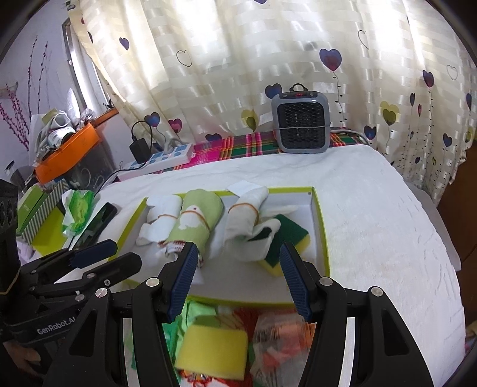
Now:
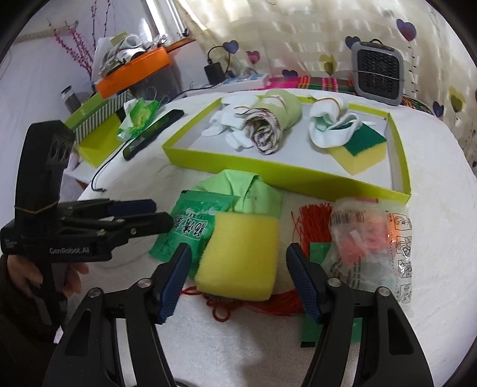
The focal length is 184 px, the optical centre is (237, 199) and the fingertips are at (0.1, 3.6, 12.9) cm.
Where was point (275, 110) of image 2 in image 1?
[192, 234]
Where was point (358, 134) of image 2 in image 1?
[277, 237]
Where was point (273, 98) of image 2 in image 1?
[190, 215]
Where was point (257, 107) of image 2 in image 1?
[175, 239]
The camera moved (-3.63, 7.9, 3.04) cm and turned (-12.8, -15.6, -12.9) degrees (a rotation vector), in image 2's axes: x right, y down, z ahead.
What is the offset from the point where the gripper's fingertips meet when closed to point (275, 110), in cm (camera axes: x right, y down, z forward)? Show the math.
Same point in image 1: (192, 234)
Lens distortion: too large to triangulate
Depth ≈ 16.3 cm
Right of the camera ≈ 3.7 cm
Down from the camera ≈ -8.8 cm
Offset = (right, down, depth) - fingertips = (3.7, -8.8, 16.3) - (0.1, 3.6, 12.9) = (3.6, -12.4, 3.4) cm
Is that point where the fingertips would close? no
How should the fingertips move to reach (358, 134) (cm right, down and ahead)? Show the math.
Same point in image 1: (277, 237)
Lens distortion: too large to triangulate
Depth ≈ 14.6 cm
Right of the camera ≈ 12.2 cm
Down from the camera ≈ -6.6 cm
Offset = (right, down, depth) - fingertips = (12.2, -6.6, 14.6) - (0.1, 3.6, 12.9) = (12.1, -10.2, 1.7) cm
Is that point where the fingertips would close? no
